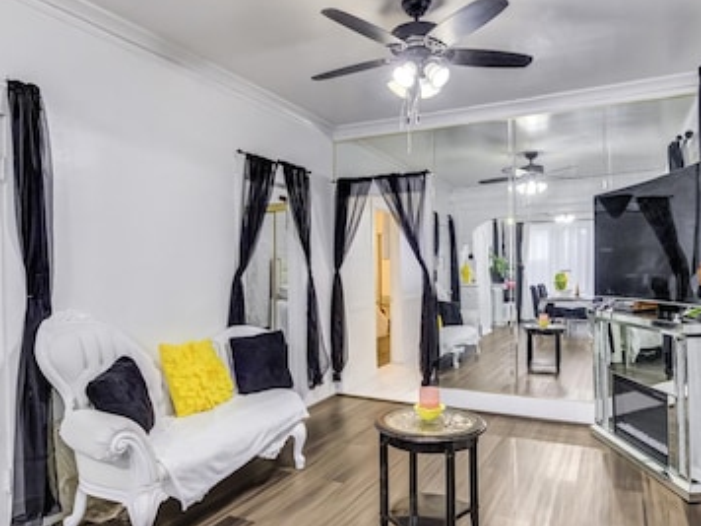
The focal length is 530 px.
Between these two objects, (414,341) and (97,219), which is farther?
(414,341)

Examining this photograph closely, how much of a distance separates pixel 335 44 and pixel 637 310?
296 cm

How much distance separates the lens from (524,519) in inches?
113

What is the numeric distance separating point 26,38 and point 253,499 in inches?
114

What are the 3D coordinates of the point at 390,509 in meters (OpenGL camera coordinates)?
(0.24, -1.43, -3.02)

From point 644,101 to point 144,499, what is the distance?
463 centimetres

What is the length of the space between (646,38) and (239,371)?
362cm

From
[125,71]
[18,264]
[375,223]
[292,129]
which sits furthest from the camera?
[375,223]

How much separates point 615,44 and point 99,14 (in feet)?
11.0

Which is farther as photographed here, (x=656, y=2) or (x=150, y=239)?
(x=150, y=239)

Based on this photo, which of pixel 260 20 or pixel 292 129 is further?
pixel 292 129

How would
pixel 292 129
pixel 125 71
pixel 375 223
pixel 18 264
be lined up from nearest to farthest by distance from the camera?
pixel 18 264 → pixel 125 71 → pixel 292 129 → pixel 375 223

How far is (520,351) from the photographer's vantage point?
16.3 feet

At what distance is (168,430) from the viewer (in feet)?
9.96

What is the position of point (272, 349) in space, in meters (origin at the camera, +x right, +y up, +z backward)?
(-0.56, -0.64, -3.91)

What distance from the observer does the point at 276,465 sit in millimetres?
3756

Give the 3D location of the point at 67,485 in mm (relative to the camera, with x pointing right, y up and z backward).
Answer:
(-1527, -1213, -2924)

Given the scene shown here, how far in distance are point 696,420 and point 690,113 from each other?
259 cm

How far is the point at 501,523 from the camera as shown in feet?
9.30

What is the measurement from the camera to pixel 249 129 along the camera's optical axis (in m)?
4.52

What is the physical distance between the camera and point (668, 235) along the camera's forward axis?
133 inches

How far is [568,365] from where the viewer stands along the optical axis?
499cm

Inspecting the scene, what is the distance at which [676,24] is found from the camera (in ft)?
10.7
